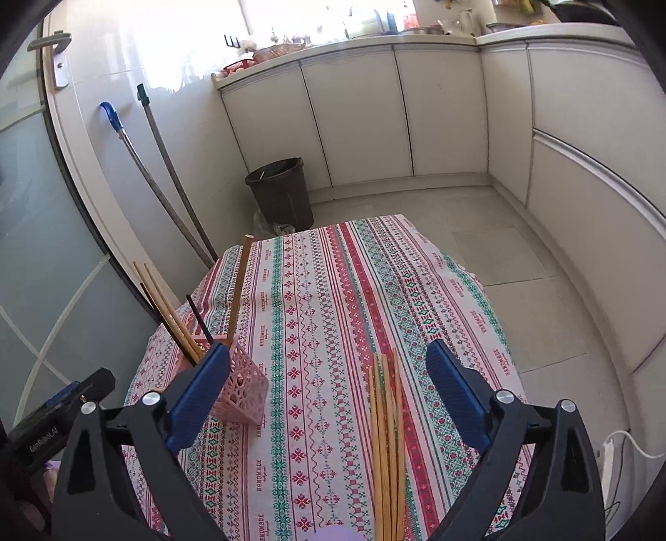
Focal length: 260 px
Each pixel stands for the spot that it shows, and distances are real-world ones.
straight-line distance pixel [512, 361] to pixel [398, 212]:
36.3 inches.
pixel [255, 229] distance from lens:
42.4 inches.
closest to lens, pixel [398, 212] or pixel [512, 361]:
Pixel [512, 361].
